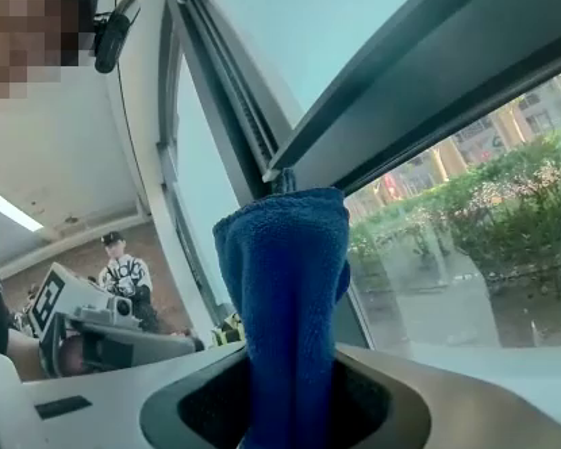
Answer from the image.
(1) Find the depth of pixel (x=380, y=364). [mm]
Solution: 66 millimeters
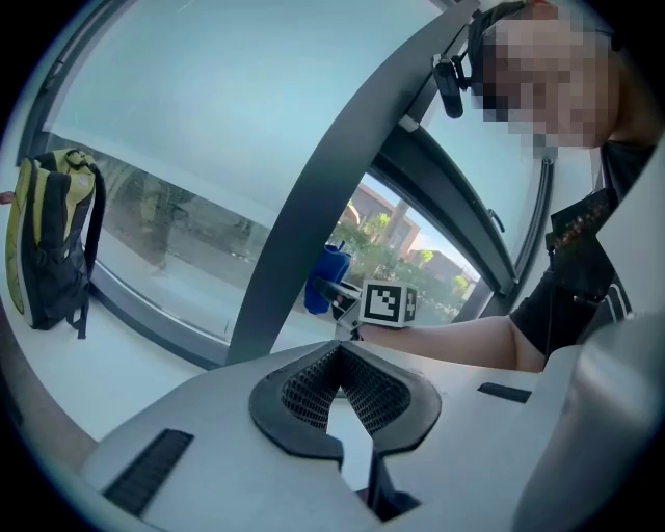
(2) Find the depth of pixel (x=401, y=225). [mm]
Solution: 399 millimeters
